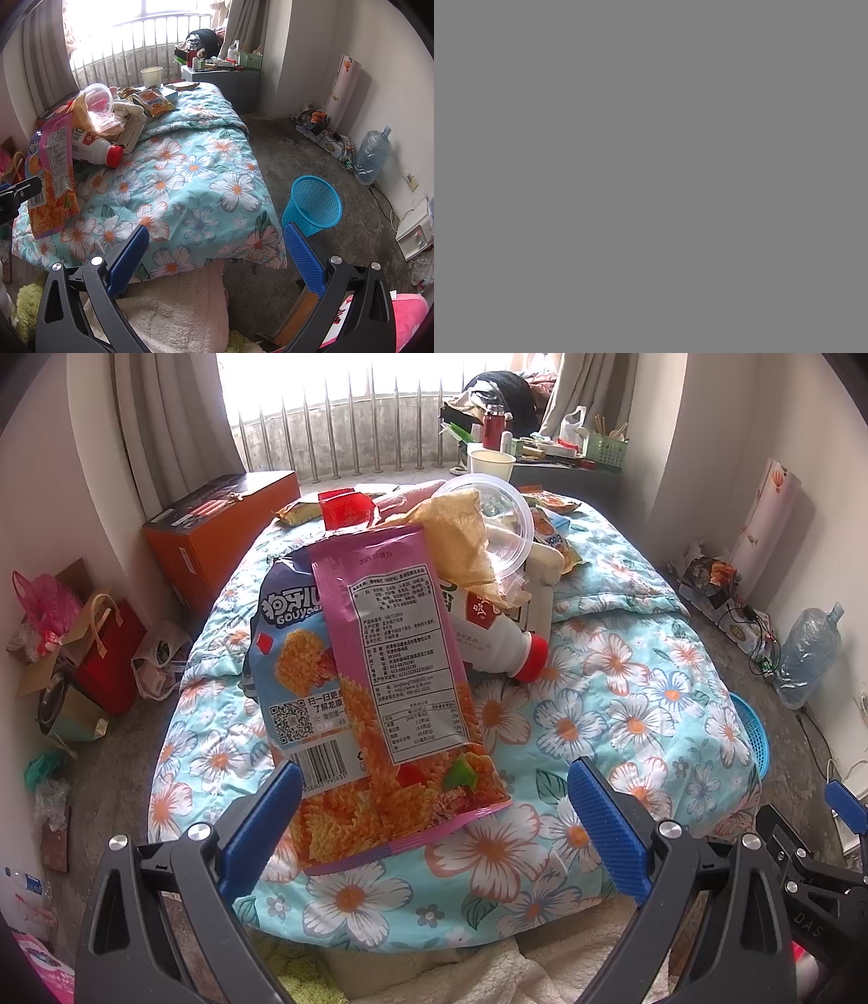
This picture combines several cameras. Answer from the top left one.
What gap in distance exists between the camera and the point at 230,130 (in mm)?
359

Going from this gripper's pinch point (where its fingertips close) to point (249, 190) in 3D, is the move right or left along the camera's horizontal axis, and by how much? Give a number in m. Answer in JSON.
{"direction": "right", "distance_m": 0.051}

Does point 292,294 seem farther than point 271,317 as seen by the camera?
Yes

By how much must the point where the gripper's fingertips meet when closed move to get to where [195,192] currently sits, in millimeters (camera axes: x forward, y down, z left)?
(106, -18, 28)

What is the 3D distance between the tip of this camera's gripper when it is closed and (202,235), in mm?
92

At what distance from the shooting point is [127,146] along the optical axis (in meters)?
0.298

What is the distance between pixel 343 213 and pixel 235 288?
77.0 cm

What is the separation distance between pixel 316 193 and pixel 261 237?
0.626m

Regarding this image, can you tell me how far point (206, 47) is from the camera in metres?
1.229

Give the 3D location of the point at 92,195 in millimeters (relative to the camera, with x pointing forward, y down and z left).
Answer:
(234, 29, 215)

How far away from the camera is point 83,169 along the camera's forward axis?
266 mm

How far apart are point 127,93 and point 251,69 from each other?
3.544ft

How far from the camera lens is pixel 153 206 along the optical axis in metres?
0.229

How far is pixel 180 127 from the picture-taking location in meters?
0.341

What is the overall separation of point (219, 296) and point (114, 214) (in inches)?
8.28

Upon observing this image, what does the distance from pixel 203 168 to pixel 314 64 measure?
1559 millimetres

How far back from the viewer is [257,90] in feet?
4.531

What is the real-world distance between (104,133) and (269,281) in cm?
74.5

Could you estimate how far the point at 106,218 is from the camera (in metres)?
0.211

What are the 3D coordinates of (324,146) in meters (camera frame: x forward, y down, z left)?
(1.136, -0.271, -0.895)

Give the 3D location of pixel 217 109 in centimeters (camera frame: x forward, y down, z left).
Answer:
(41.0, -18.3, -0.5)

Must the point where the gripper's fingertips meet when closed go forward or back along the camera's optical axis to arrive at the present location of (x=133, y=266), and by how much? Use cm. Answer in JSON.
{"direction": "back", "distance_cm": 4.9}

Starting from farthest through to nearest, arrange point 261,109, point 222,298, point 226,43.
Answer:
point 261,109 > point 226,43 > point 222,298

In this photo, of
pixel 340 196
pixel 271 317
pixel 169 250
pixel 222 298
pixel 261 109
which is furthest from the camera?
pixel 261 109

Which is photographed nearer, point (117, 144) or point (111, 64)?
point (117, 144)

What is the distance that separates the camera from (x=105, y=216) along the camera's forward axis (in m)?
0.213

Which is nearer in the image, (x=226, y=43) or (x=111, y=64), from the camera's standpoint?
(x=226, y=43)
